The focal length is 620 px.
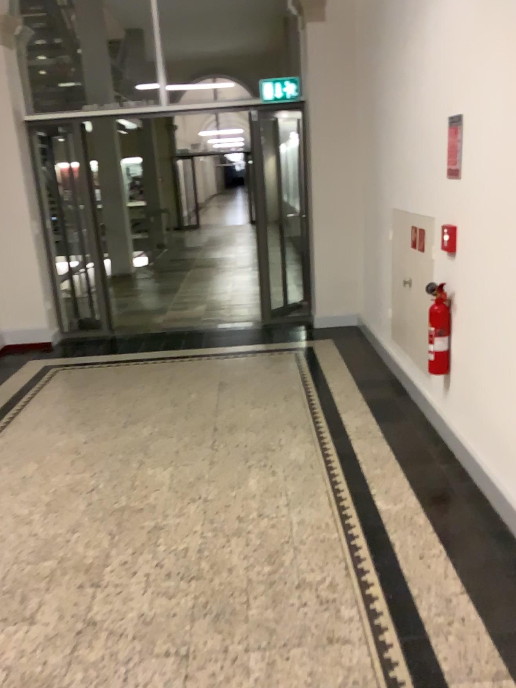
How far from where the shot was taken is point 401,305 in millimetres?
4324

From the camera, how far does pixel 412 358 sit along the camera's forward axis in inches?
156

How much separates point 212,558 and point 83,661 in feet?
2.22

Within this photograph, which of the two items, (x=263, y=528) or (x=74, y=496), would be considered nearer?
(x=263, y=528)

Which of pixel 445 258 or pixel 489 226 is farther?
pixel 445 258

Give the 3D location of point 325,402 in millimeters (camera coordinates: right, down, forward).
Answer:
(458, 402, 4250)

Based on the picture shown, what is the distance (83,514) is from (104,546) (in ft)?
1.08

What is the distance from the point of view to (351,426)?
3.84 metres

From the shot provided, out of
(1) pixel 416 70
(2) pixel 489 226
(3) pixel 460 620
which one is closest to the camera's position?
(3) pixel 460 620

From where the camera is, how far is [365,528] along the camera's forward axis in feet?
8.96

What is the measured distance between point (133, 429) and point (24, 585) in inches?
62.0

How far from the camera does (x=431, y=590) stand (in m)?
2.31

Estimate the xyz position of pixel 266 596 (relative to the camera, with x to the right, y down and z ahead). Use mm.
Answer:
(30, 956, 2338)

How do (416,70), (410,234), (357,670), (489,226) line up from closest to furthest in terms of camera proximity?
1. (357,670)
2. (489,226)
3. (416,70)
4. (410,234)

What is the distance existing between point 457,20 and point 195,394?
2.87 meters

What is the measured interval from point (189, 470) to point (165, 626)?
1.21 meters

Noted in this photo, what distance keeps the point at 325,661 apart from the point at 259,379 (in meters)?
2.90

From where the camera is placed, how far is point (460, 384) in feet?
10.2

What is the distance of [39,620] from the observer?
227 cm

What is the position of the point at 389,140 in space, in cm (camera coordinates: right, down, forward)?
(91, -141, 431)

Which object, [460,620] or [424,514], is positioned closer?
[460,620]

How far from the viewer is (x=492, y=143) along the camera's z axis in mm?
2603

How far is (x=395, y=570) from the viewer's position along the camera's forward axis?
2.44 metres
